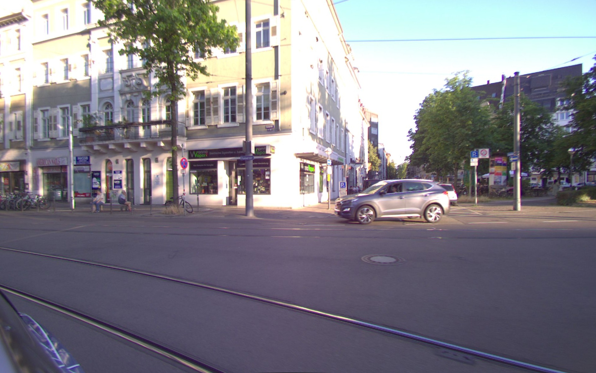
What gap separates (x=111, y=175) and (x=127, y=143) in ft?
12.1

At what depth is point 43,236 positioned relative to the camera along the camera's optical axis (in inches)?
370

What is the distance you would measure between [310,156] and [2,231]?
46.1 ft

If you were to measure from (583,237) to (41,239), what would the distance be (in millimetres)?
15035

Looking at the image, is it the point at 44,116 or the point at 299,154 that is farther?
the point at 44,116

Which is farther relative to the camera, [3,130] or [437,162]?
[437,162]

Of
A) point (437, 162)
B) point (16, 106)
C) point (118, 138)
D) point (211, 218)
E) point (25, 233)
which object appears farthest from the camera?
point (437, 162)

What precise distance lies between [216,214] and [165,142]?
24.8 feet

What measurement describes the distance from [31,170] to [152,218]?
60.7 feet

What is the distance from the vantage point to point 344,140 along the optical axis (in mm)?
37743

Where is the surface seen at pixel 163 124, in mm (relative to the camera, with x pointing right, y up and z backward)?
(-8490, 3846, -20191)

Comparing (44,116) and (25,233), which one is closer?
(25,233)

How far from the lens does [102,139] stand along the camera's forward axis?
2334 centimetres

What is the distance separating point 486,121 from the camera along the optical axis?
23159mm

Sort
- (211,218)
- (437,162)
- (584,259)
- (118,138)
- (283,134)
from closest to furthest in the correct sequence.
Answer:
(584,259) < (211,218) < (283,134) < (118,138) < (437,162)

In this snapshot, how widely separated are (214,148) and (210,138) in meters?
0.67

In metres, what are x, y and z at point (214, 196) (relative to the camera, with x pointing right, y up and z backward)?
(-5.15, -0.71, -20.26)

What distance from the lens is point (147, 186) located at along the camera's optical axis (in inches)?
916

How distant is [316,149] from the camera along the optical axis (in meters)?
24.0

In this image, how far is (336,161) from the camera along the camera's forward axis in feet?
83.9

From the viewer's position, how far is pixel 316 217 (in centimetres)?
1498

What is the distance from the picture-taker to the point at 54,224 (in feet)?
42.2

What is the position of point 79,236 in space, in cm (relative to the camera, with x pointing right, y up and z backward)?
(-640, -148, -928)
